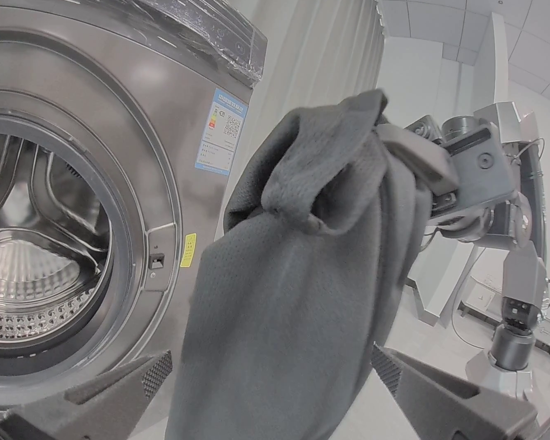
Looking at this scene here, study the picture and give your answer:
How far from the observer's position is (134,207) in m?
0.226

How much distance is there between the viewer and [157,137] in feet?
0.709

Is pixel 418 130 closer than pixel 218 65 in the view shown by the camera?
Yes

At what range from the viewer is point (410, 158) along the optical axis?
0.329 feet

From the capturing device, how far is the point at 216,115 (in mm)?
269

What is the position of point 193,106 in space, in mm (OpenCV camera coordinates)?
(-97, -140, 236)

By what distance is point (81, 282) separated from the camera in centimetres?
40.9

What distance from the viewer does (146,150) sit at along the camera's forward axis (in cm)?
21.4

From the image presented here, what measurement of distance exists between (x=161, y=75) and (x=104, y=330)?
1.064 feet

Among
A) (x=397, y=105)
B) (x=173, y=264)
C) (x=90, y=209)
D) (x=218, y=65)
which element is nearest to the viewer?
(x=218, y=65)

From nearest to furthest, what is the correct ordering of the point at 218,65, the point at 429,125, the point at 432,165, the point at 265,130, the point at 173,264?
1. the point at 432,165
2. the point at 429,125
3. the point at 218,65
4. the point at 173,264
5. the point at 265,130

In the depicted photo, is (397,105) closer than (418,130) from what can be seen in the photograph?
No

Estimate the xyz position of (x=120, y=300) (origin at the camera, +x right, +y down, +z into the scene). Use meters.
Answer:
(-0.206, 0.103, 0.230)

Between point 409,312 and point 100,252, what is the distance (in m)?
2.020

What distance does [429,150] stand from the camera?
10.6 cm

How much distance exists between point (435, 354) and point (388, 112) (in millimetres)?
2274

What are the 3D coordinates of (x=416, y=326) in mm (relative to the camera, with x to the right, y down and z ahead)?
(1062, 758, 1296)

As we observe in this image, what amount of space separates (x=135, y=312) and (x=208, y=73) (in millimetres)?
336

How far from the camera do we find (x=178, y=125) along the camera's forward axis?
0.757 ft

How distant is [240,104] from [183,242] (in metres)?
0.219

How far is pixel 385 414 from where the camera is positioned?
0.521 metres

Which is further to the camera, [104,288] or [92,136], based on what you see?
[104,288]

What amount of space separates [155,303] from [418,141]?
354 millimetres
